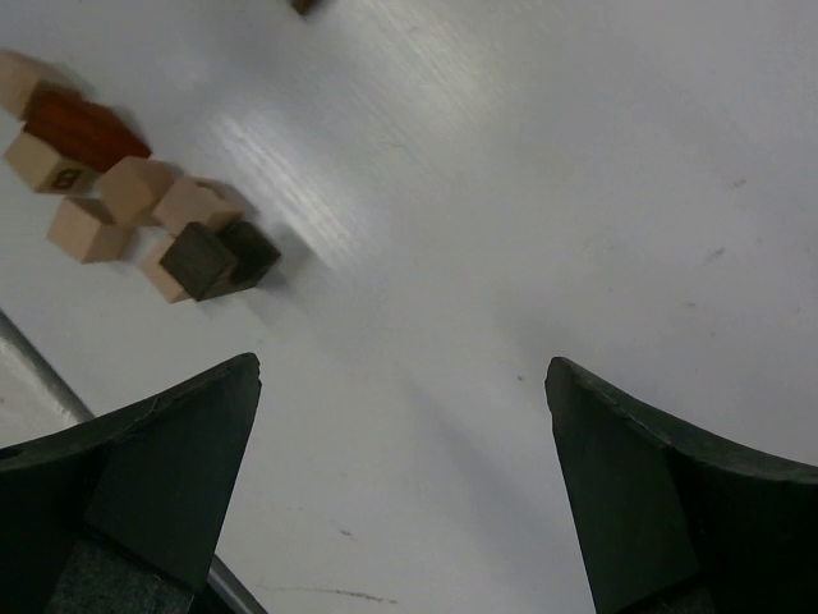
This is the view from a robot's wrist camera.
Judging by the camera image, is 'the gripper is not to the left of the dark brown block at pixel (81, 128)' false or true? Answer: true
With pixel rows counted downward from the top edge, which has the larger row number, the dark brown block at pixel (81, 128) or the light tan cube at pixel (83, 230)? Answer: the light tan cube
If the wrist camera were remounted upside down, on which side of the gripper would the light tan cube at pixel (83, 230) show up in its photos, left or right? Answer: right
